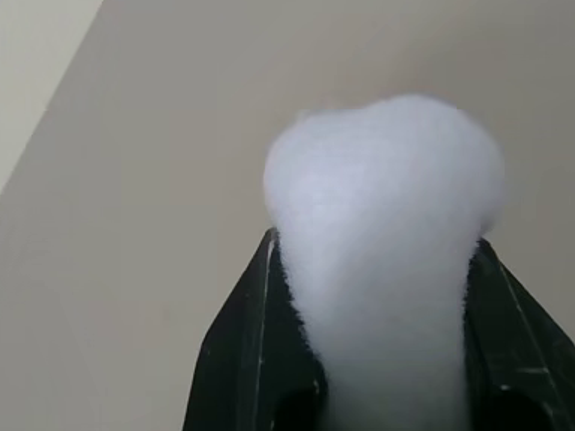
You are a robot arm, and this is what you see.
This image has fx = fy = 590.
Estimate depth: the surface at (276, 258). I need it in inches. The surface at (276, 258) sits about 3.0 in away.
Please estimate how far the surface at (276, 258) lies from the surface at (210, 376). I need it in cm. My estimate is 1.8 cm.
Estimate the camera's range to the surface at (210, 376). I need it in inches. 2.5 in or so.
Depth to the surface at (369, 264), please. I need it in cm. About 6.7 cm from the camera.
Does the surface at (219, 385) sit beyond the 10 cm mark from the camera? No
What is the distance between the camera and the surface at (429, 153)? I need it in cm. Roughly 7.3 cm.
